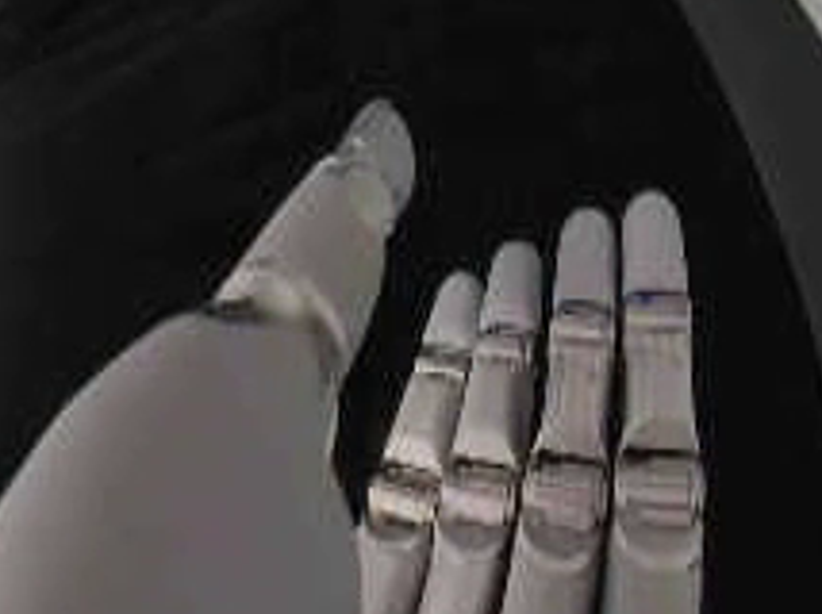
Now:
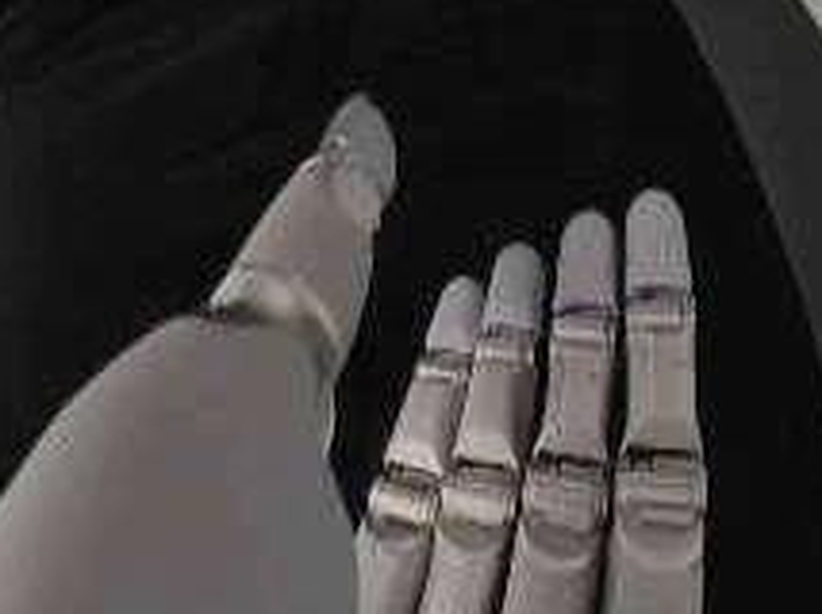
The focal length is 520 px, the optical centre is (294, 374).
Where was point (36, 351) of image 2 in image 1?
[34, 341]
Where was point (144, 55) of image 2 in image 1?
[135, 43]
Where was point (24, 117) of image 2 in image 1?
[16, 109]
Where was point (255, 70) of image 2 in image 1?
[247, 55]
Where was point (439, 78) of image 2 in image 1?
[431, 59]
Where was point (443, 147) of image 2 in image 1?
[436, 127]
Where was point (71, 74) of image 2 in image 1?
[62, 65]
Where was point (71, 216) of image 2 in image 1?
[65, 206]
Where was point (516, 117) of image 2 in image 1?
[508, 95]
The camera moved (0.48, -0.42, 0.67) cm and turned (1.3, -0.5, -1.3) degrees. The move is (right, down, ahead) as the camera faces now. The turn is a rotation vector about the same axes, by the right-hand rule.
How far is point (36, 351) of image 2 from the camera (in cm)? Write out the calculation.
In image 1: (34, 341)
Lens distortion: too large to triangulate
Estimated depth ≈ 101.2 cm
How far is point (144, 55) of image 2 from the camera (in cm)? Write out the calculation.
In image 1: (135, 43)
Lens distortion: too large to triangulate
Estimated depth ≈ 110.9 cm
